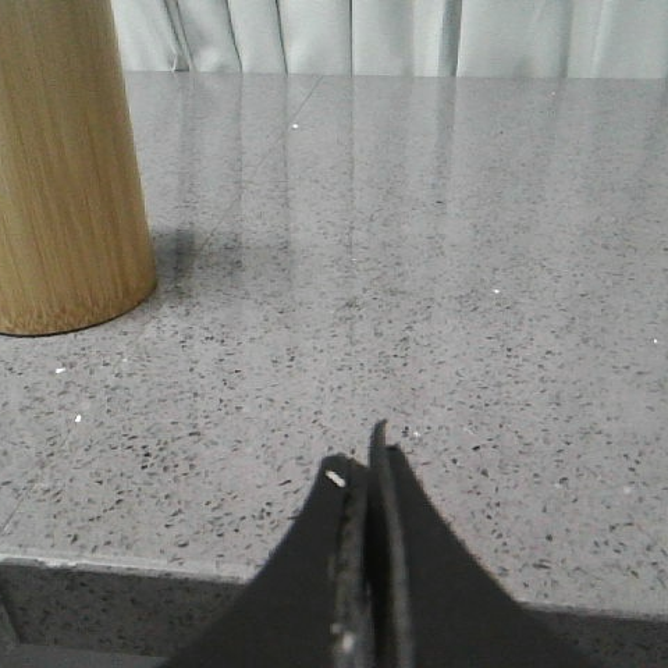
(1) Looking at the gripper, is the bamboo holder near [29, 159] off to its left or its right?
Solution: left
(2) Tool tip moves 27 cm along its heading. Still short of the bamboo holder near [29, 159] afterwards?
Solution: no
